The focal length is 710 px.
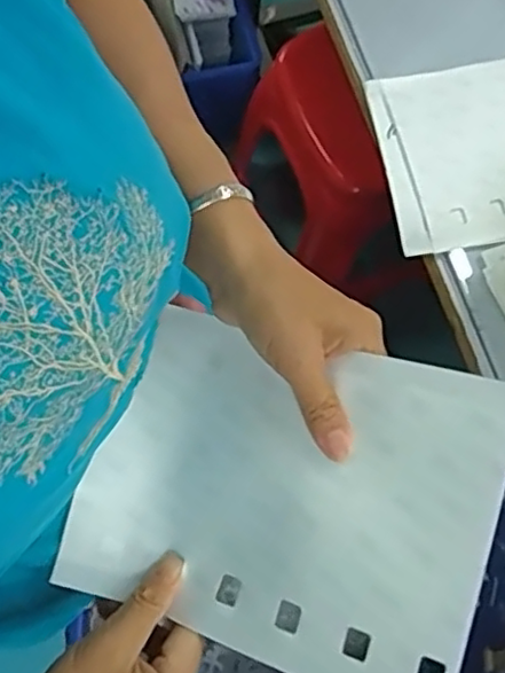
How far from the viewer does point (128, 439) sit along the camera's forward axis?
412 mm

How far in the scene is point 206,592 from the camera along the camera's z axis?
1.268 ft

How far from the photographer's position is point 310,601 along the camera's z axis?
36.2 centimetres

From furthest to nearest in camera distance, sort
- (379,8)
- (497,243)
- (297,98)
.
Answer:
(297,98), (379,8), (497,243)

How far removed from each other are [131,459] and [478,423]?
7.62 inches

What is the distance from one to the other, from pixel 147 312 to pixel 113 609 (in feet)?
0.59

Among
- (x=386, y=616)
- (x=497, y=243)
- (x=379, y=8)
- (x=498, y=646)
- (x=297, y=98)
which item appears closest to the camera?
(x=386, y=616)

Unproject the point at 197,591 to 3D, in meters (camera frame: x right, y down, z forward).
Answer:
(-0.030, 0.141, 0.389)

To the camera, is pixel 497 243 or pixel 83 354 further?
pixel 497 243

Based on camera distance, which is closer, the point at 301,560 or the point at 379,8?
the point at 301,560

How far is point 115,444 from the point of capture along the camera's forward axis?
1.351 ft

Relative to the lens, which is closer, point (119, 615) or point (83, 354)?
point (83, 354)

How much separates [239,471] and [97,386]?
0.357 ft

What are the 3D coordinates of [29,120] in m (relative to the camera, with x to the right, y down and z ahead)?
(-0.077, -0.074, 0.247)

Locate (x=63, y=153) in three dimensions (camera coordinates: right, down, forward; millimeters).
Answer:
(-69, -66, 259)

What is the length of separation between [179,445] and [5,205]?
0.20 meters

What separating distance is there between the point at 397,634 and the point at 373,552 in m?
0.04

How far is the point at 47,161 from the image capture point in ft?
0.83

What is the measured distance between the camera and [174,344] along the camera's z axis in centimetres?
41.6

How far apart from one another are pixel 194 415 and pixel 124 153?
0.17 meters

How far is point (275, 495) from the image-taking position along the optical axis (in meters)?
0.38

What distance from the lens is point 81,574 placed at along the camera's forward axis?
1.303 feet

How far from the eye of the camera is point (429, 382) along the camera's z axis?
1.179 feet
